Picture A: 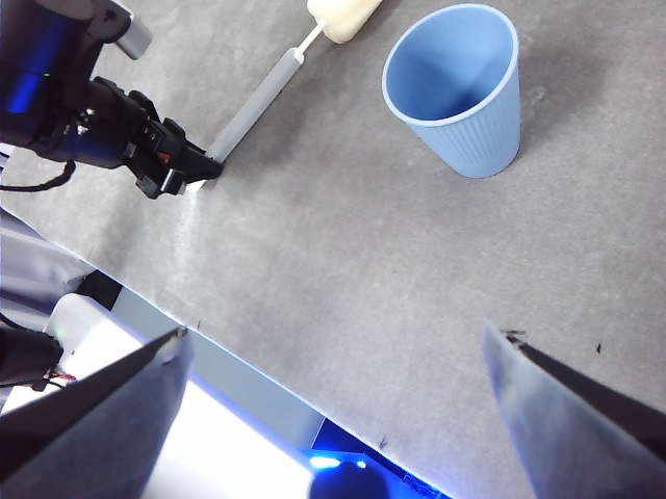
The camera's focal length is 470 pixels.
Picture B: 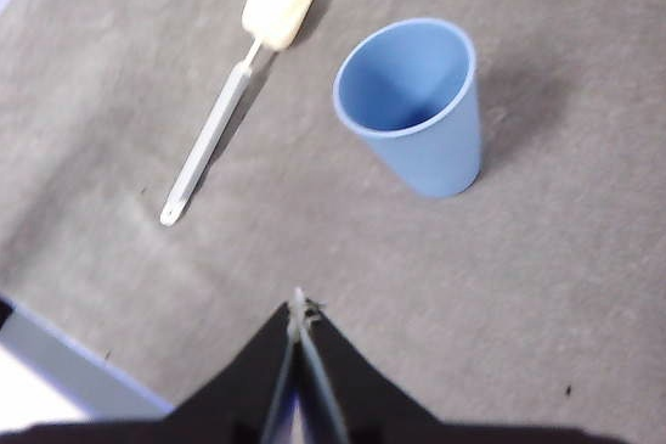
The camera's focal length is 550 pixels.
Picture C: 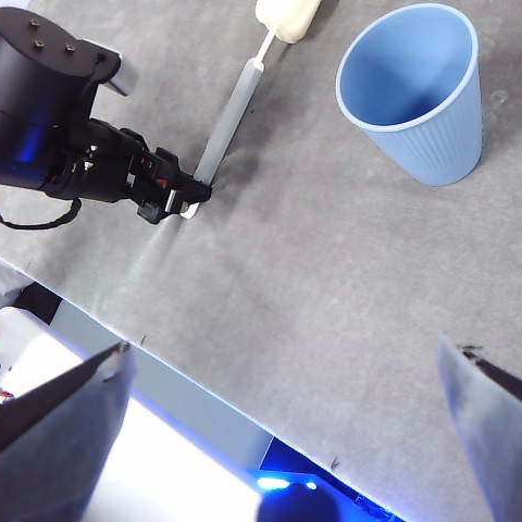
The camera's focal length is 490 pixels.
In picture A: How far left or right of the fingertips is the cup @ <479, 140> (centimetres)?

right by 8.7

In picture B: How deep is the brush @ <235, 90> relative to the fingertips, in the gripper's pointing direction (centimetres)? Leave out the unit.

39.8

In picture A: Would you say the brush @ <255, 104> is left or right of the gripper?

left

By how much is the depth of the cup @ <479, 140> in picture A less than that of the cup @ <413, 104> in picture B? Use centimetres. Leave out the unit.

9.1

